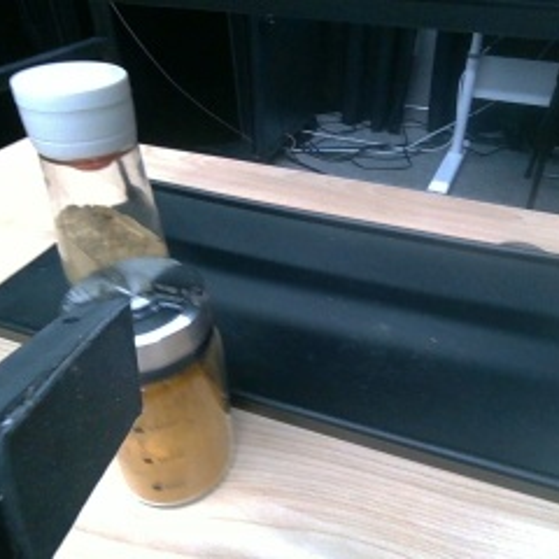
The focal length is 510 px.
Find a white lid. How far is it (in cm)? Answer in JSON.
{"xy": [73, 98], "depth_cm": 24.0}
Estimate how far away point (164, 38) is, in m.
1.510
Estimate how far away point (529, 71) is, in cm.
175.9
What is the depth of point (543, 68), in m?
1.737
